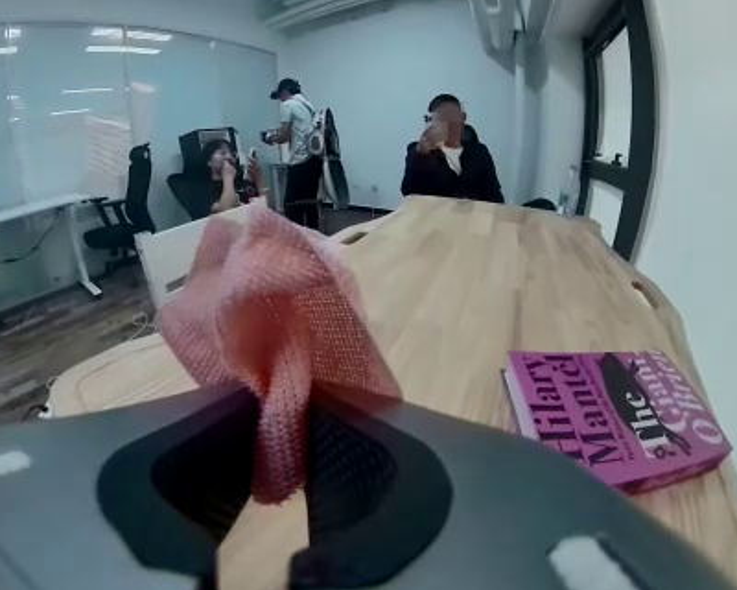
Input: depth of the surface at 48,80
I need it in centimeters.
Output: Around 82.9 centimeters
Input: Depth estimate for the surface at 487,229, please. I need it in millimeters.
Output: Around 821 millimeters
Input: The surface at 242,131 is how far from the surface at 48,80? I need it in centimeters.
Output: Around 232.7 centimeters
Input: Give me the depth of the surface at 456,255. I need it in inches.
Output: Around 25.3 inches
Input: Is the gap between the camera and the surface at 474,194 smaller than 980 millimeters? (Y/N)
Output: N
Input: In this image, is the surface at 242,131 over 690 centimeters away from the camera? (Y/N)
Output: N
